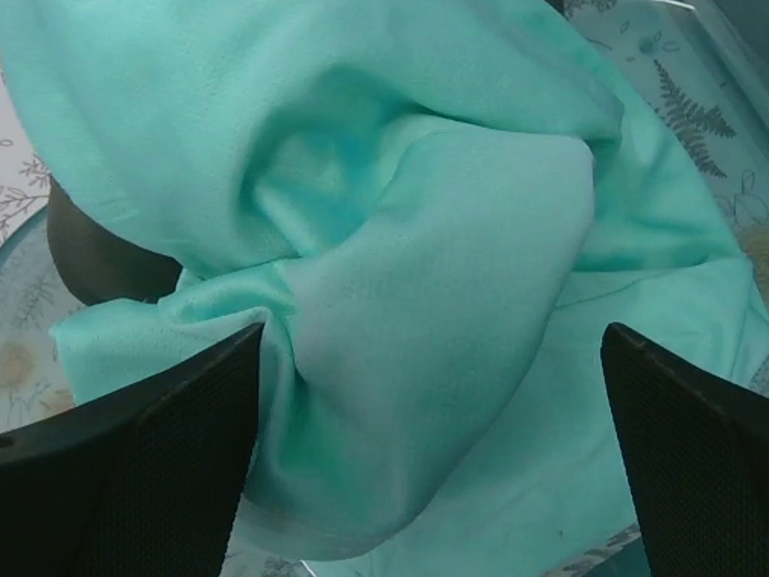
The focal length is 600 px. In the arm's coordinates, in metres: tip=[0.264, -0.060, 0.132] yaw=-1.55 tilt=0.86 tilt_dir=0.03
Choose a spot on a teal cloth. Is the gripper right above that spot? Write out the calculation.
Teal cloth: pixel (294, 91)
Spot straight below the gripper: (435, 338)
Offset right in the image ≈ -0.033 m
Offset up in the image ≈ 0.059 m
Image right, in the arm's axes = (cos(yaw), sin(yaw)) = (cos(-1.55), sin(-1.55)) = (0.021, -1.000)
Image up, in the arm's axes = (-sin(yaw), cos(yaw)) = (1.000, 0.021)
Move = offset right * image right + offset up * image up = -0.033 * (0.021, -1.000) + 0.059 * (1.000, 0.021) = (0.058, 0.034) m
Target = tip + move = (0.264, -0.060) + (0.058, 0.034) = (0.322, -0.026) m
Distance to move = sqrt(0.058^2 + 0.034^2) = 0.067 m
Lined up (within 0.02 m)? 0.067 >= 0.02, so no
